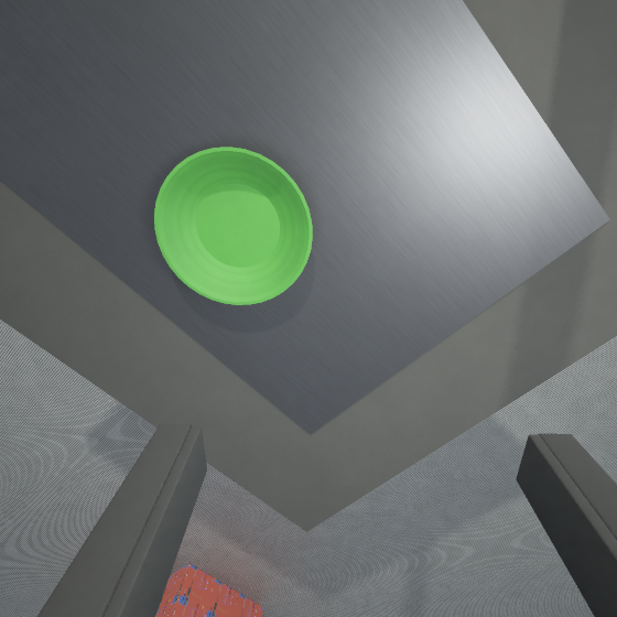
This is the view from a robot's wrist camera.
pointing line of jaws within 5 cm of the plate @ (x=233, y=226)
(A) Yes
(B) No
Answer:
(B)
Would you say pixel (x=353, y=354) is less than 48 cm from the gripper's fingertips?
(A) Yes
(B) No
Answer:
(A)
Measure the sideways offset of pixel (x=266, y=318) from the jaws.
(A) 6.8 cm left
(B) 6.8 cm right
Answer:
(A)
What is the distance that the fingertips are from pixel (x=344, y=277)?
(A) 31.1 cm
(B) 111.3 cm
(C) 16.5 cm
(D) 58.8 cm
Answer:
(A)
If the hand keeps moving straight where it points, how far until the fingertips are level with the plate?
(A) 60.9 cm
(B) 42.8 cm
(C) 30.1 cm
(D) 86.7 cm
Answer:
(C)
Compute the distance along the gripper's forward axis from the finger tips to pixel (x=266, y=318).
(A) 64.6 cm
(B) 30.8 cm
Answer:
(B)
